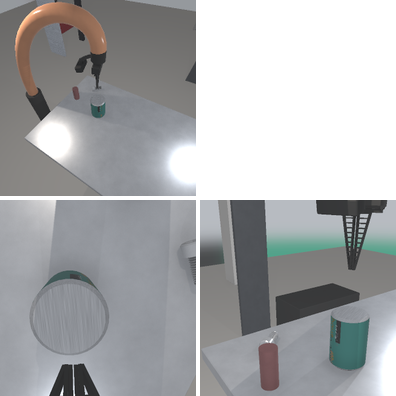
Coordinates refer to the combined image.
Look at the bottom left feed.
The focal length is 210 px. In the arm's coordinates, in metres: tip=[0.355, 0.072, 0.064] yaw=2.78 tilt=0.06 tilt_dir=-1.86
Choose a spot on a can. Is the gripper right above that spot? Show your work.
Can: at (69, 314)
Spot straight below the gripper: (72, 319)
Offset right in the image: about -0.002 m
Offset up in the image: about 0.006 m
Image right, in the arm's axes = (cos(yaw), sin(yaw)) = (cos(2.78), sin(2.78)) = (-0.935, 0.354)
Image up, in the arm's axes = (-sin(yaw), cos(yaw)) = (-0.354, -0.935)
Move = offset right * image right + offset up * image up = -0.002 * (-0.935, 0.354) + 0.006 * (-0.354, -0.935) = (0.000, -0.006) m
Target = tip + move = (0.355, 0.072) + (0.000, -0.006) = (0.355, 0.066) m
Length of the move = sqrt(0.000^2 + (-0.006)^2) = 0.006 m
Lined up (within 0.02 m)? 0.006 < 0.02, so yes
